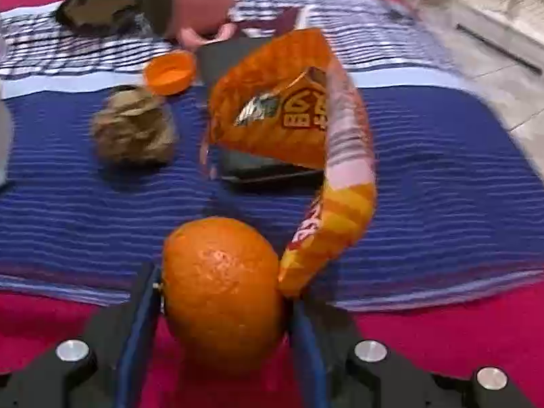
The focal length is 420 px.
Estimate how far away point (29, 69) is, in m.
0.339
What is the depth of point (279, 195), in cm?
21.9
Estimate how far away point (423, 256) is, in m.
0.178
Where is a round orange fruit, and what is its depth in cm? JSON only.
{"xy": [221, 292], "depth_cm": 10.0}
